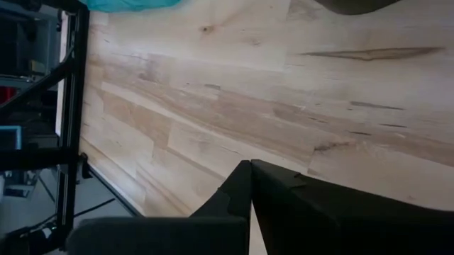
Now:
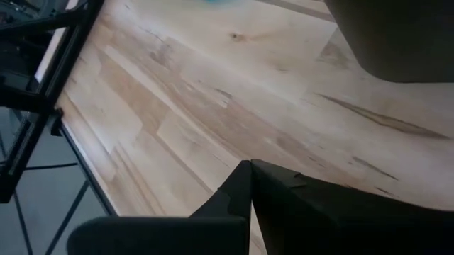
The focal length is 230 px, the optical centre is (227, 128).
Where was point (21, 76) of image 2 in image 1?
[50, 137]
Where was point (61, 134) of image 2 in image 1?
[91, 176]
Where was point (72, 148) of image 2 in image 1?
[104, 185]
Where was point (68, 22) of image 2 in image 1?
[64, 74]
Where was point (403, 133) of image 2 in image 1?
[393, 60]
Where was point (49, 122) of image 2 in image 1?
[78, 168]
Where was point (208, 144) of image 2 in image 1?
[214, 139]
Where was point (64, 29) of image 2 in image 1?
[63, 81]
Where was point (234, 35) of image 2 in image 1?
[204, 29]
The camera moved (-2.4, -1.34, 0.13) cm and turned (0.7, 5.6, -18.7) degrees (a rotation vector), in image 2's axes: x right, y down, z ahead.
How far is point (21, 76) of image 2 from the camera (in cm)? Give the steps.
Same point in image 1: (50, 137)
Lens distortion: small
Corrected for the turn = (50, 137) rotated by (-0.7, -5.6, 18.7) degrees = (19, 75)
Parallax in x = 19 - 21 = -2 px, too small to triangulate
Depth by eye ≈ 205.7 cm
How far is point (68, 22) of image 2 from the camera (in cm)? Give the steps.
Same point in image 1: (64, 74)
Lens distortion: small
Corrected for the turn = (64, 74) rotated by (-0.7, -5.6, 18.7) degrees = (57, 16)
Parallax in x = 57 - 68 = -11 px
Pixels from centre = 57 - 227 = -170 px
Depth = (focal length · move right - pixels from centre · move ahead) / parallax = (230 · (-2.4) - (-170) · 0.13) / (-11) = (-552 - (-22.1)) / (-11) = -529.9 / (-11) = 48.2 cm
